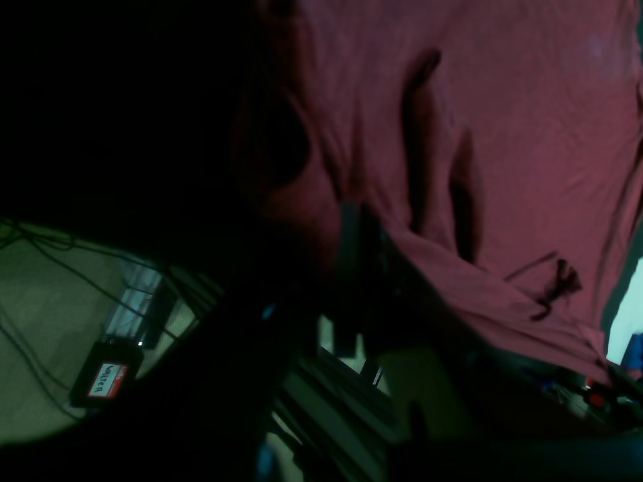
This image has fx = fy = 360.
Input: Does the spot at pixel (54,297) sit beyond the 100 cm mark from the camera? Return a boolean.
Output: false
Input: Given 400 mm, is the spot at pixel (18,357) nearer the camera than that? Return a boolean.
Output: false
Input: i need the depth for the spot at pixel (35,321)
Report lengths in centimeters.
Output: The depth is 78 cm.
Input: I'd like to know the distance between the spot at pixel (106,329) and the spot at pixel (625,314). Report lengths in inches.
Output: I get 47 in.
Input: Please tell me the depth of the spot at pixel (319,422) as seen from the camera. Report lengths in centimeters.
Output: Looks like 31 cm.
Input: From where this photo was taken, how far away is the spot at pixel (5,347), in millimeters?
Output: I'd say 760 mm.
